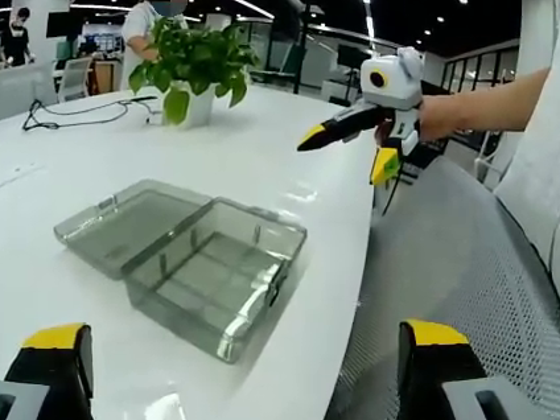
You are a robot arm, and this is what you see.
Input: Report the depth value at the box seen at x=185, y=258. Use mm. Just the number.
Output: 287
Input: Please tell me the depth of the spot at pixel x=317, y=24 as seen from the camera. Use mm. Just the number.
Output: 4791
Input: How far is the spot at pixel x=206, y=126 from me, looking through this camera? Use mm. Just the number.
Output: 748
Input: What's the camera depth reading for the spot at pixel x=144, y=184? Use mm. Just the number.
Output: 352
